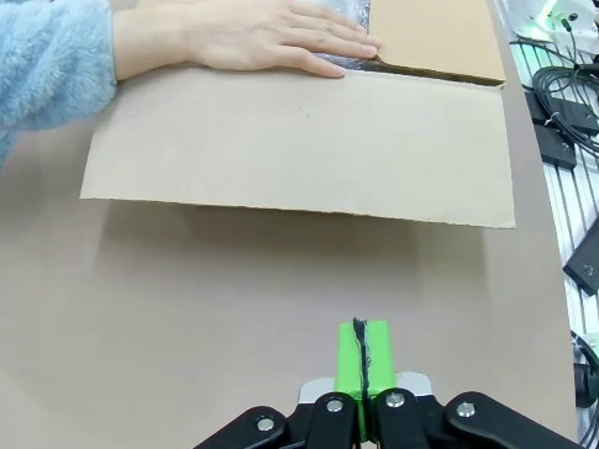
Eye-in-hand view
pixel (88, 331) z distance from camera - 0.35 m
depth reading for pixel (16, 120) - 0.29 m
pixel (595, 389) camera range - 0.42 m
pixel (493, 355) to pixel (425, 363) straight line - 0.06 m
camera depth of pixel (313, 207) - 0.31 m
